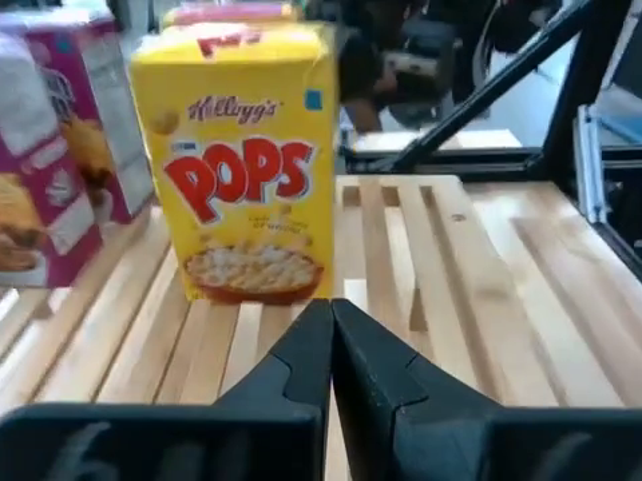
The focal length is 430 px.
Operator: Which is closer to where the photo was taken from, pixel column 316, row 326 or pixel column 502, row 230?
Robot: pixel column 316, row 326
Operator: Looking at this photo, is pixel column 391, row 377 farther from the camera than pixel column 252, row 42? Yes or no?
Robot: no
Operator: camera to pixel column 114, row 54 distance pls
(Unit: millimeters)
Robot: 248
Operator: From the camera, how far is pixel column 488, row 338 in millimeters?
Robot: 207
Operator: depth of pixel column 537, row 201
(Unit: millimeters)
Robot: 619
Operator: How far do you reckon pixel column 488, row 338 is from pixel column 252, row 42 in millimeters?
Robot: 164
